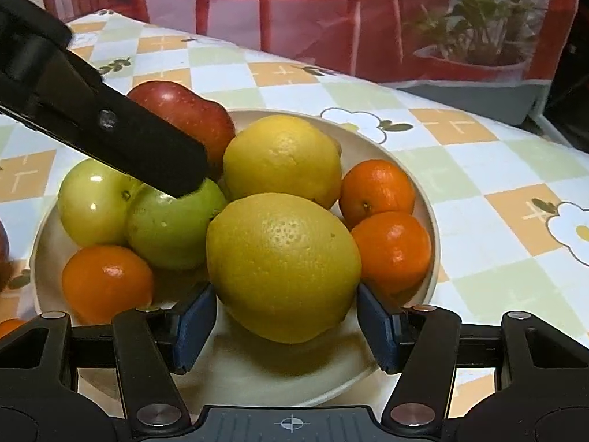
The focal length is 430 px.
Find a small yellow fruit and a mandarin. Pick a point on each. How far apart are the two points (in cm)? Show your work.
Small yellow fruit: at (279, 155), depth: about 19.2 cm
Mandarin: at (375, 186), depth: about 20.2 cm
Offset across the image: about 4.8 cm
Depth offset = 20.2 - 19.2 = 1.0 cm
Distance = sqrt(offset across the image^2 + depth offset^2) = sqrt(4.8^2 + 1.0^2) = 4.9 cm
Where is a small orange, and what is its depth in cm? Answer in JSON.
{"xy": [105, 279], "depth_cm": 16.6}
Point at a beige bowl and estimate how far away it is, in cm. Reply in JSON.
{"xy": [241, 368], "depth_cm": 16.8}
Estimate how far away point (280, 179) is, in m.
0.190
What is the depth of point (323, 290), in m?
0.131
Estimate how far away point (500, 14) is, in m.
0.882
